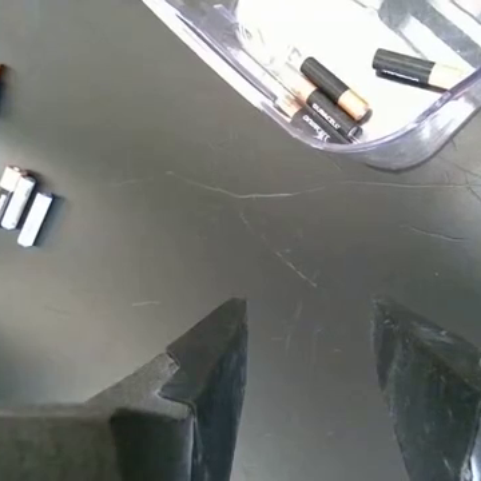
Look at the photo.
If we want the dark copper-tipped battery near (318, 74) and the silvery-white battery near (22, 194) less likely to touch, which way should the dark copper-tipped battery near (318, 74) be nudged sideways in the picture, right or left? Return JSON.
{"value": "right"}
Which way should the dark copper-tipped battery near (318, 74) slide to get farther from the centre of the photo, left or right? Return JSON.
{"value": "right"}
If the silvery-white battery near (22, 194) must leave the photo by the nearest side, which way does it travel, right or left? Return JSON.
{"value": "left"}
